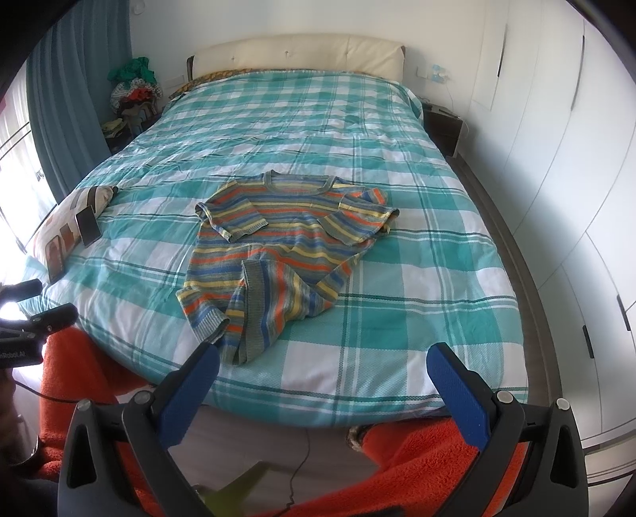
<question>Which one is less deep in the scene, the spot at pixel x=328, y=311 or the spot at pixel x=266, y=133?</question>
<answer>The spot at pixel x=328, y=311</answer>
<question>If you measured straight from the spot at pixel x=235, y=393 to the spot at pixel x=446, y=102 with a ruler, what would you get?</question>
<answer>2249 millimeters</answer>
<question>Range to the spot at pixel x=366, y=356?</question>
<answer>315 millimeters</answer>
